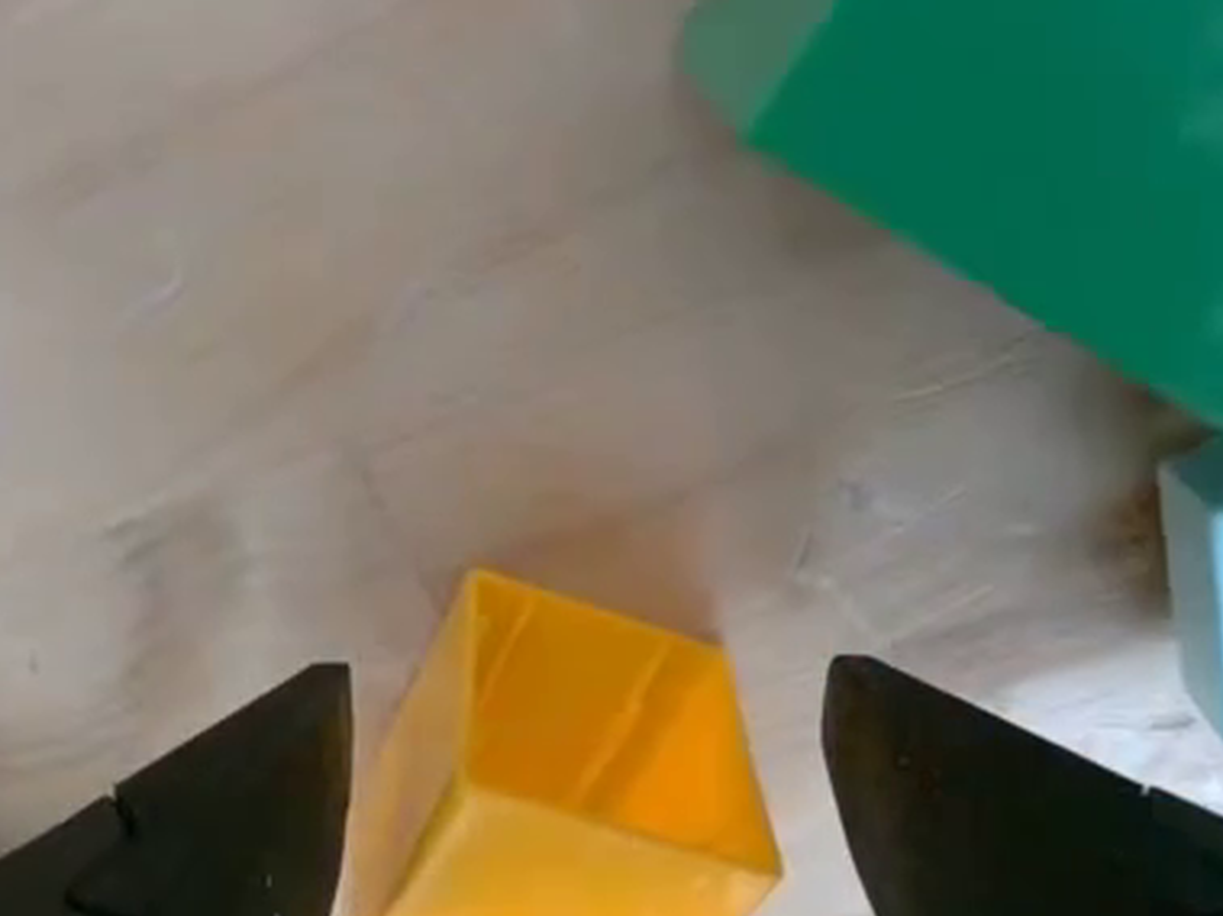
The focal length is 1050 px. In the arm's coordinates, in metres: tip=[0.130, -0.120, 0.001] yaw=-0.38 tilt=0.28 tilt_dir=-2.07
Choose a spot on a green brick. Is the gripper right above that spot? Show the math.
Green brick: pixel (1124, 211)
Going straight down, the gripper lands at: (582, 693)
Error right in the image ~ 0.024 m
Error up in the image ~ 0.060 m
Image right, in the arm's axes = (cos(yaw), sin(yaw)) = (cos(-0.38), sin(-0.38)) = (0.929, -0.371)
Image up, in the arm's axes = (-sin(yaw), cos(yaw)) = (0.371, 0.929)
Move = error right * image right + error up * image up = 0.024 * (0.929, -0.371) + 0.060 * (0.371, 0.929) = (0.045, 0.047) m
Target = tip + move = (0.130, -0.120) + (0.045, 0.047) = (0.175, -0.073) m
Length of the move = sqrt(0.045**2 + 0.047**2) = 0.065 m
Lined up (within 0.02 m)? 0.065 >= 0.02, so no
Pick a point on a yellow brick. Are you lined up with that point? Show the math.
Yellow brick: pixel (556, 798)
Going straight down, the gripper lands at: (582, 693)
Error right in the image ~ -0.003 m
Error up in the image ~ 0.013 m (measured parallel to the ground, though from here the point appears below the landing spot)
Image right, in the arm's axes = (cos(yaw), sin(yaw)) = (cos(-0.38), sin(-0.38)) = (0.929, -0.371)
Image up, in the arm's axes = (-sin(yaw), cos(yaw)) = (0.371, 0.929)
Move = error right * image right + error up * image up = -0.003 * (0.929, -0.371) + 0.013 * (0.371, 0.929) = (0.002, 0.013) m
Target = tip + move = (0.130, -0.120) + (0.002, 0.013) = (0.132, -0.107) m
Length of the move = sqrt(0.002**2 + 0.013**2) = 0.013 m
Lined up (within 0.02 m)? 0.013 < 0.02, so yes
